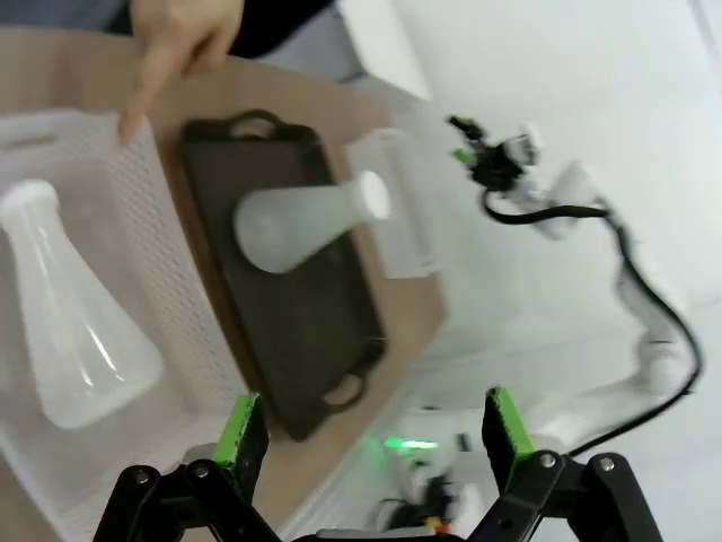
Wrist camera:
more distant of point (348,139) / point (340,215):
point (348,139)
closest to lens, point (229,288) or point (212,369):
point (212,369)
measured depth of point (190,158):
40.3 centimetres
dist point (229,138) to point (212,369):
29.3 centimetres
